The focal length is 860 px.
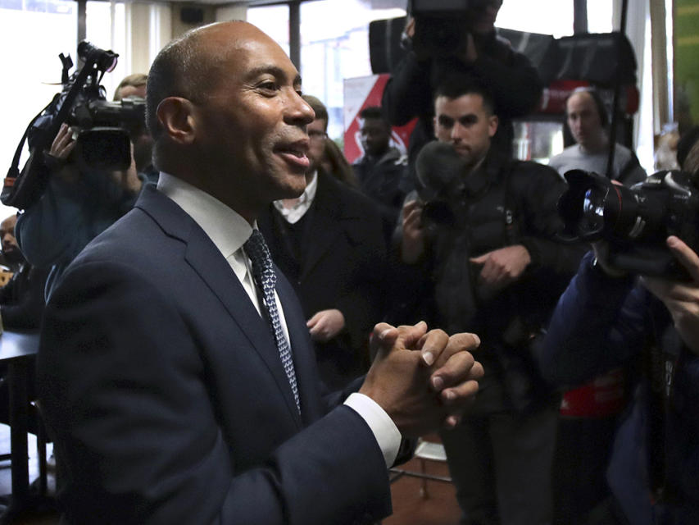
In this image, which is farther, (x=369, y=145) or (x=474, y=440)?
(x=369, y=145)

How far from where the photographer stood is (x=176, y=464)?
0.91 m

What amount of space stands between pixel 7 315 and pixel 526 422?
7.95 feet

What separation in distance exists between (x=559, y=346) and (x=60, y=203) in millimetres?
1653

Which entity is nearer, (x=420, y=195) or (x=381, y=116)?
(x=420, y=195)

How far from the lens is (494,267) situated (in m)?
2.13

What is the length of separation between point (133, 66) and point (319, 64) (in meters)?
1.74

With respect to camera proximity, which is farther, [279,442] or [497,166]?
[497,166]

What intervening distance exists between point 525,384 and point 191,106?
1323 millimetres

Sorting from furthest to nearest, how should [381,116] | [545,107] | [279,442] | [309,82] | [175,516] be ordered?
1. [309,82]
2. [381,116]
3. [545,107]
4. [279,442]
5. [175,516]

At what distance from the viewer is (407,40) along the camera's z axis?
7.99ft

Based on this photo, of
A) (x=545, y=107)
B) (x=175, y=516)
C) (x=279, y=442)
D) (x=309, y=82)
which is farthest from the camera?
(x=309, y=82)

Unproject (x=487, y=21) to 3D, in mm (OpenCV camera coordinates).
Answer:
(381, -665, 2364)

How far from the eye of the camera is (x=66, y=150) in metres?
2.51

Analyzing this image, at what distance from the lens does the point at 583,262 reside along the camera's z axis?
5.04 feet

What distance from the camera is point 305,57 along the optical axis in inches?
301

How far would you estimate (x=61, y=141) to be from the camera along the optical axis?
2.51 metres

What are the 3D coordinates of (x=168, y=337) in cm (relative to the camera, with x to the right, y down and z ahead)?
(-20, 8, 95)

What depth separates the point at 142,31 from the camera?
7.94 m

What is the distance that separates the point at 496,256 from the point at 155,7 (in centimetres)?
668

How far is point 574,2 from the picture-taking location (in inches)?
117

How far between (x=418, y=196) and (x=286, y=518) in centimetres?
138

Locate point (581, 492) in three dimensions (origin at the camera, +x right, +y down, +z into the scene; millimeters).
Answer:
(491, 487, 1808)
